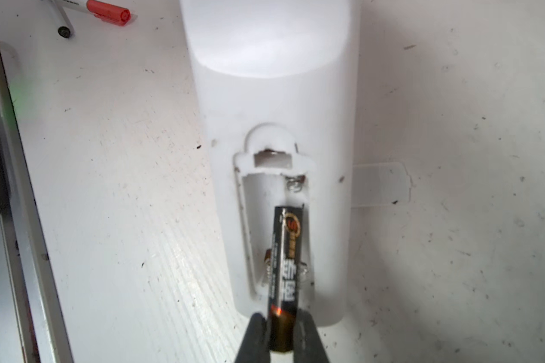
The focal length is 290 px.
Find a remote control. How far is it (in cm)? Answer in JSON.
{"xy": [272, 87], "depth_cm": 8.0}
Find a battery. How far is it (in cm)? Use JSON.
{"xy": [288, 259], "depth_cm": 9.3}
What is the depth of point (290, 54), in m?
0.077
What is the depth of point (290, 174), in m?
0.090
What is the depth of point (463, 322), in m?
0.144
